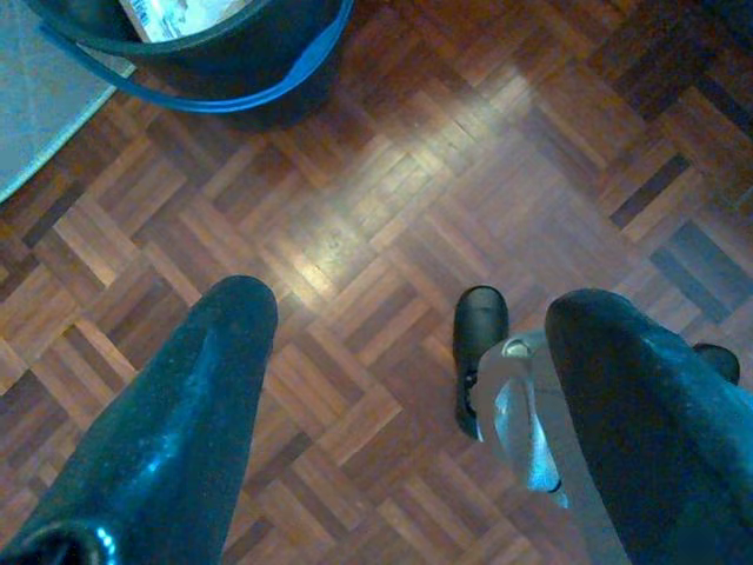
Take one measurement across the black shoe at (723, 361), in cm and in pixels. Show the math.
Real size ~ 5.7 cm
Edge pixels: (705, 344), (739, 376)
Size in pixels = sqrt((739 - 705)**2 + (376 - 344)**2) = 47 px
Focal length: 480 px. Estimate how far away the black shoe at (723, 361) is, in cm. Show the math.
Distance from the camera = focal length * real size / size in pixels = 480 * 5.7 / 47 = 58.2 cm
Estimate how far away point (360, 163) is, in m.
0.656
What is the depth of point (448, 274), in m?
0.643
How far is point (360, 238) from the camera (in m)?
0.655
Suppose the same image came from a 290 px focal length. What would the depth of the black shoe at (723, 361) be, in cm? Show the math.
Distance from the camera = focal length * real size / size in pixels = 290 * 5.7 / 47 = 35.2 cm
